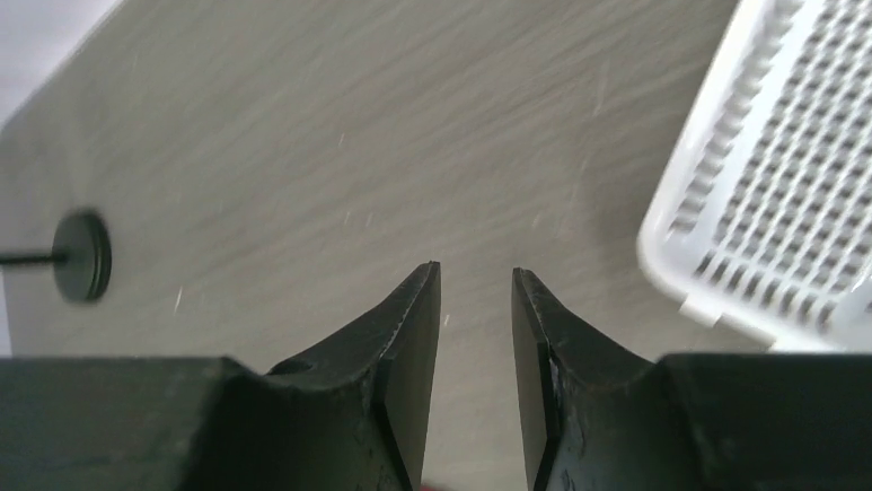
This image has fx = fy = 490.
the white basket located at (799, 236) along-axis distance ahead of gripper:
0.049 metres
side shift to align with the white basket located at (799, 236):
right 0.143 metres
